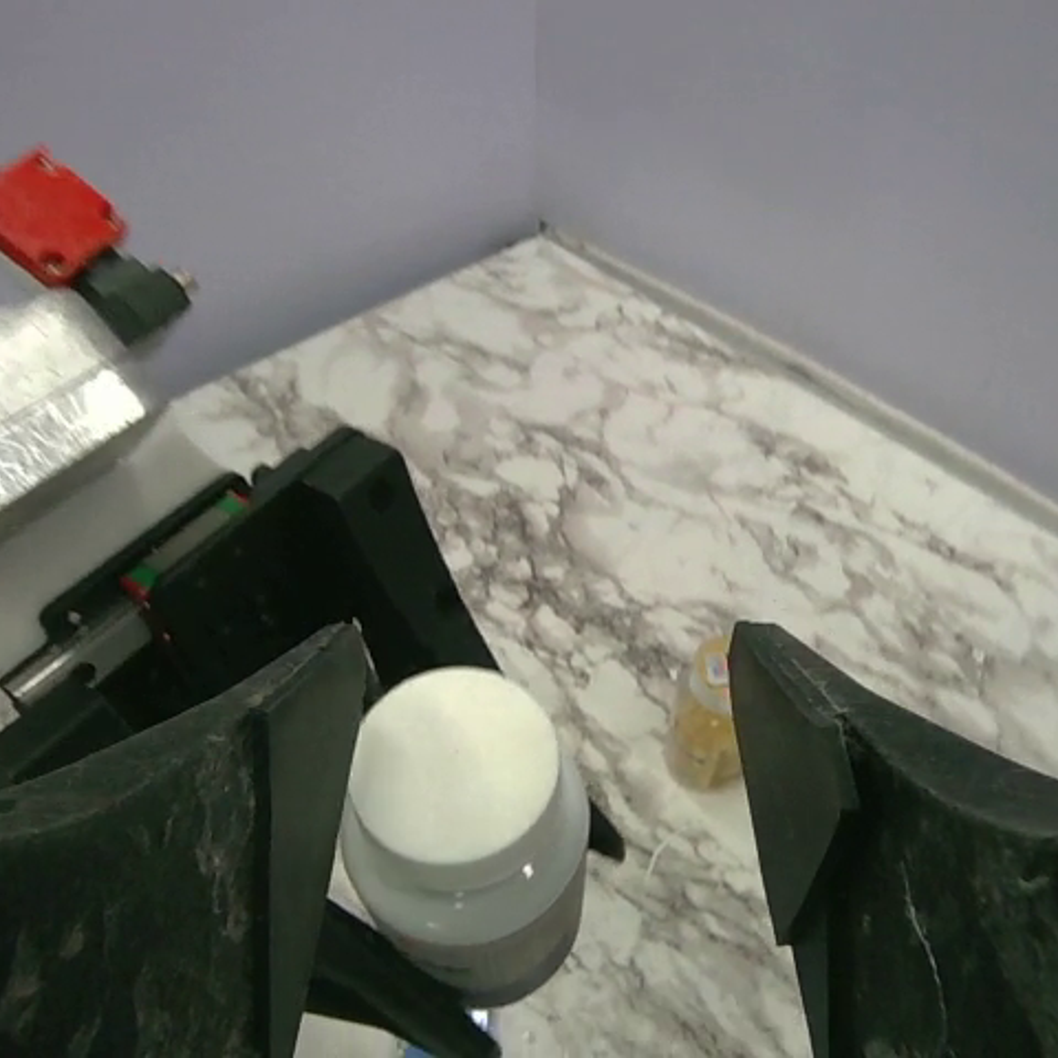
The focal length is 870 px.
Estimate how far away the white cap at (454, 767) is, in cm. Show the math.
Physical span ≈ 4.0 cm
Endpoints: (454, 668), (454, 887)
Span in pixels = 887 - 668 = 219 px
Depth = focal length · physical span / span in pixels = 870 · 4.0 / 219 = 15.9 cm
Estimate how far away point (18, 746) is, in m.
0.145
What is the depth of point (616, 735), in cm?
52.0
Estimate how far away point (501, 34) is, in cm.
79.4
